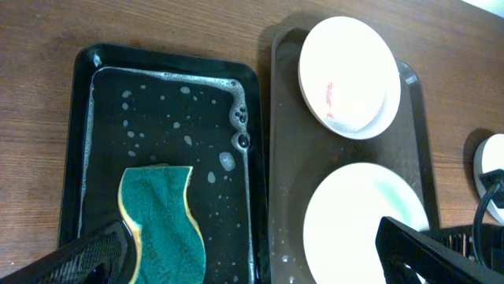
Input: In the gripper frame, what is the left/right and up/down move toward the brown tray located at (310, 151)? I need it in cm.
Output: right 8.1 cm, down 9.6 cm
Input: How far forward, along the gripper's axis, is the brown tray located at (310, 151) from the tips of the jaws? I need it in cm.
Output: 24.6 cm
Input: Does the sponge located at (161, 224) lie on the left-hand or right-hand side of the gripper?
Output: left
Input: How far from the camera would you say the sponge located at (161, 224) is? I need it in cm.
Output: 25.2 cm
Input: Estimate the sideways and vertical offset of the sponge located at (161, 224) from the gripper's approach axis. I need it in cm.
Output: left 9.0 cm, down 11.1 cm
